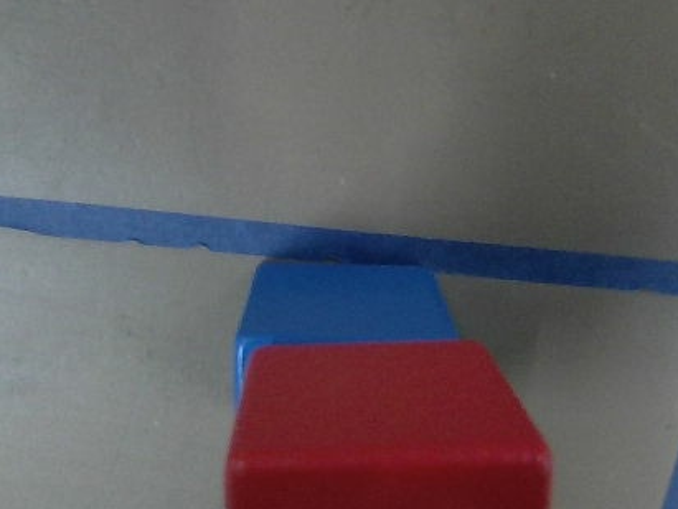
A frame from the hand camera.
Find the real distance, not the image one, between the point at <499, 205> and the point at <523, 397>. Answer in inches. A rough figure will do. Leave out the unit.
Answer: 2
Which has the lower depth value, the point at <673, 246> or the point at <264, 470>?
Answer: point at <264, 470>
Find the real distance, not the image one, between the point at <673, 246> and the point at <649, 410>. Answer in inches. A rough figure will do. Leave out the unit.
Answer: 2
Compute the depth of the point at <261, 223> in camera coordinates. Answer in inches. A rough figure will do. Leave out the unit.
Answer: 8
